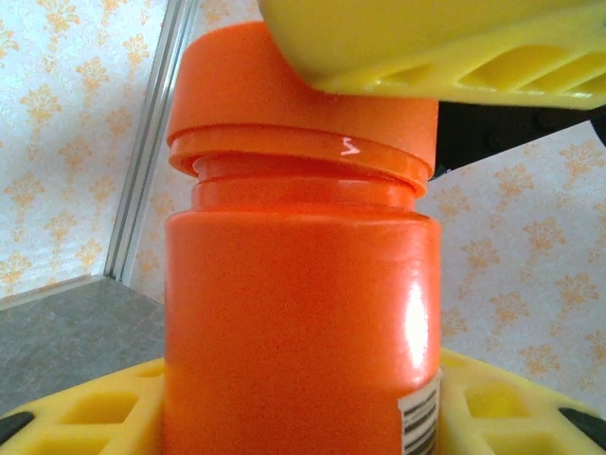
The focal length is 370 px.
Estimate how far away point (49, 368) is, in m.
0.446
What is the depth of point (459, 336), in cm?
60.7
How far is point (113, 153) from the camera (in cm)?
66.0
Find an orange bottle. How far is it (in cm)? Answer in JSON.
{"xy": [304, 258], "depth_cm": 5.0}
